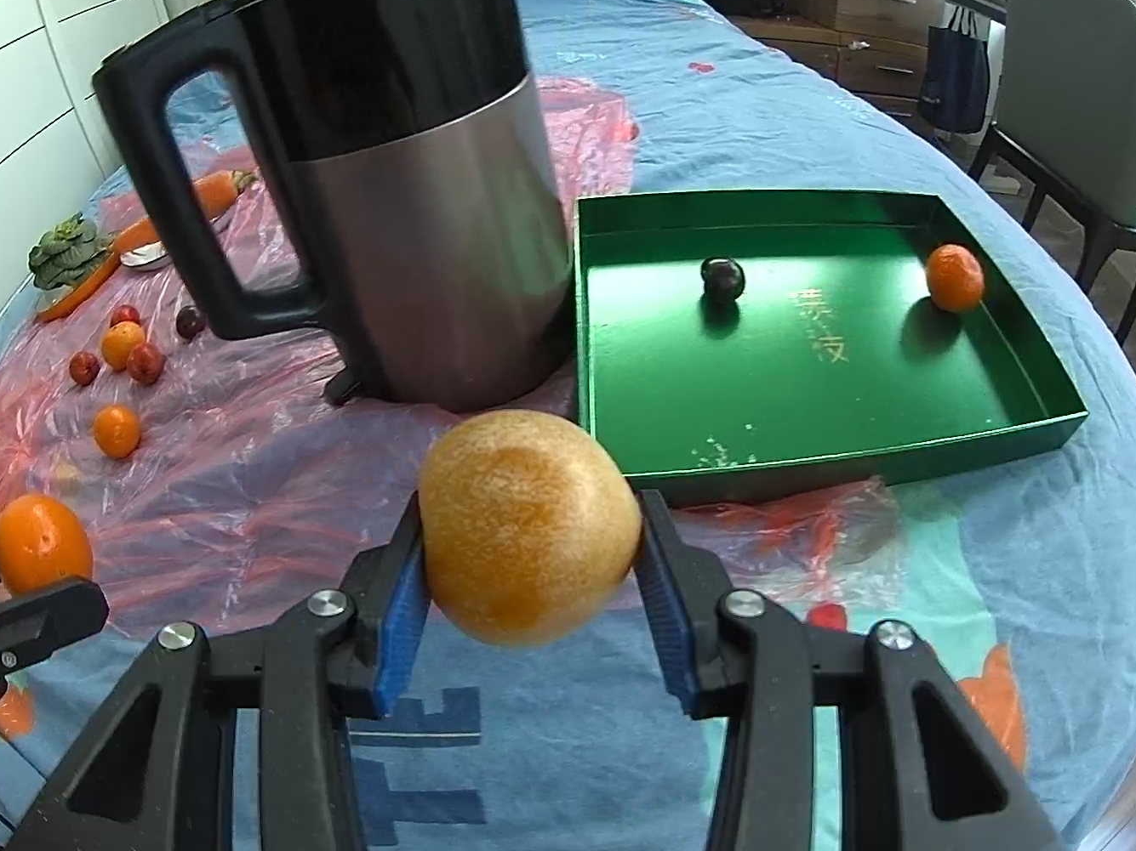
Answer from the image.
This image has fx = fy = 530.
Across, is the pale round fruit bigger than 10 cm?
No
Okay, the green tray versus the pale round fruit: which one's closer to the camera?
The pale round fruit
The bedsheet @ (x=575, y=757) is how far from the camera?
Around 15.4 cm
